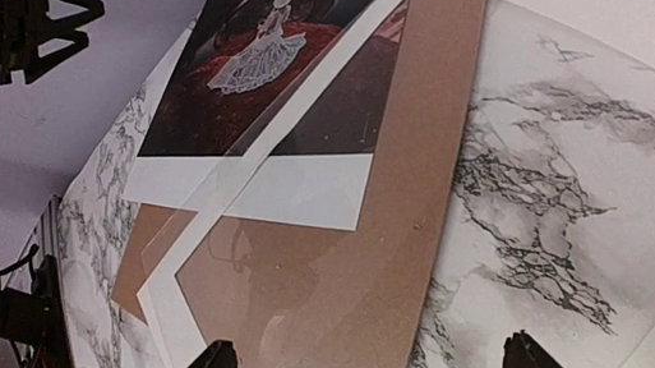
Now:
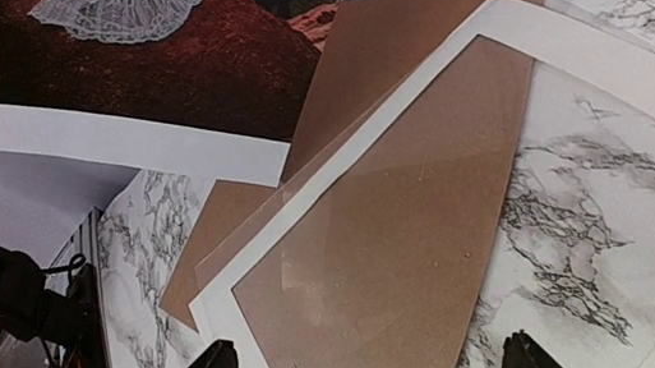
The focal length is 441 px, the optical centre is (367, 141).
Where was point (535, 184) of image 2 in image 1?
[495, 141]
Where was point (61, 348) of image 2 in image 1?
[30, 346]
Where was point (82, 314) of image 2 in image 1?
[43, 310]
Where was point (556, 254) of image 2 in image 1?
[522, 225]
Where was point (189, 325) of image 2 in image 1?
[138, 316]
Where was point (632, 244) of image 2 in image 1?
[614, 211]
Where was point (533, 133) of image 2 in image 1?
[490, 81]
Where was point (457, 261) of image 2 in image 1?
[407, 236]
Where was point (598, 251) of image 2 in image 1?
[572, 220]
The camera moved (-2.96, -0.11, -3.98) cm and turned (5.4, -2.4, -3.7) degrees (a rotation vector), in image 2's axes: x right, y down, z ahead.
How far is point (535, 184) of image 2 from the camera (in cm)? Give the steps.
Same point in image 1: (495, 141)
Lens distortion: too large to triangulate
Depth: about 26.8 cm
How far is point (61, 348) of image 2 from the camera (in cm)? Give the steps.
Same point in image 1: (30, 346)
Lens distortion: too large to triangulate
Depth: about 42.3 cm
